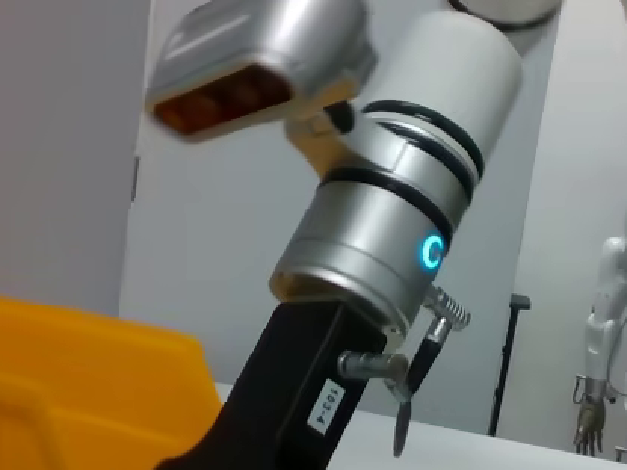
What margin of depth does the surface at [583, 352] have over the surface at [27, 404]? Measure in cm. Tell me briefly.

192.0 centimeters behind.

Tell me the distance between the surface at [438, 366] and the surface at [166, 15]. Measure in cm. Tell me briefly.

Straight line: 43.9 centimeters.

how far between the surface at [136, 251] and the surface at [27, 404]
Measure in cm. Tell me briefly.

About 51.9 centimeters.

